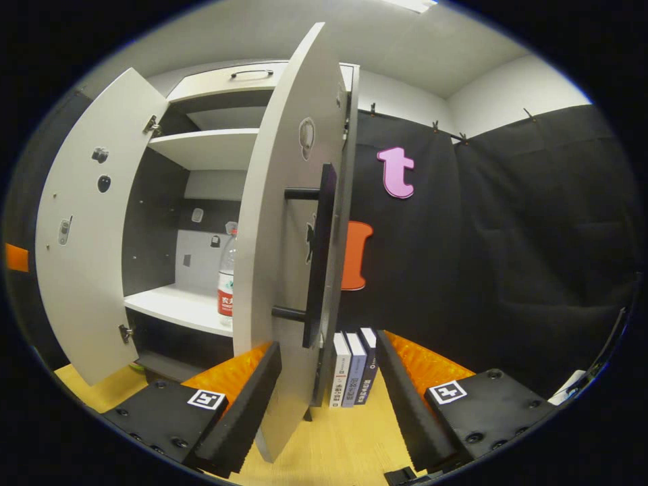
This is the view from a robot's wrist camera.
The vector from the surface at column 164, row 173 to the surface at column 356, row 381 has a length of 88.6 cm.
Of the surface at column 339, row 387 and the surface at column 196, row 187, the camera is farther from the surface at column 196, row 187.
The surface at column 419, row 98 has a depth from the camera of 142.1 cm.
The photo places the surface at column 446, row 383 at a depth of 6.2 cm.
